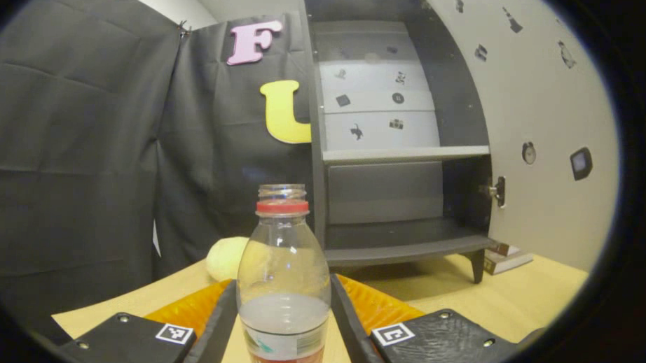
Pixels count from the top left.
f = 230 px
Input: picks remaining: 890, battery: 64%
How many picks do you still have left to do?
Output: I have 890 picks remaining.
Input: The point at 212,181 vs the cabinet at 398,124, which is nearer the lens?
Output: The cabinet at 398,124.
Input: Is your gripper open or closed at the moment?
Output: It is partly open, with its two fingers on either side of the bottle.
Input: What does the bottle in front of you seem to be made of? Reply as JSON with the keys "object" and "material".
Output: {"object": "bottle", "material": "clear plastic"}
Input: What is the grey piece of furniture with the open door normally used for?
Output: Storing things on shelves
